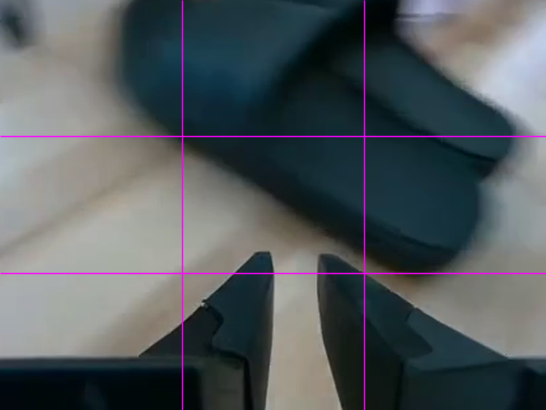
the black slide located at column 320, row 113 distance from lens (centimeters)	24.2
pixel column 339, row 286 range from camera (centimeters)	8.6
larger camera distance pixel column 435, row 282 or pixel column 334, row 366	pixel column 435, row 282
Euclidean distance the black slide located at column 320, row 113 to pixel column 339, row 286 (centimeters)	17.1
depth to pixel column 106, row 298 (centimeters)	17.4
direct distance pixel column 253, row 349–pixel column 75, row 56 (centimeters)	23.5
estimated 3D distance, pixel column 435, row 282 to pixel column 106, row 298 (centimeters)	16.5
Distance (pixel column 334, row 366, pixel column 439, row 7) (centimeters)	40.4
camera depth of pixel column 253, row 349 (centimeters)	6.3
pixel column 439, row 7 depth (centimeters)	39.8
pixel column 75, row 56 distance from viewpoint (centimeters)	24.0
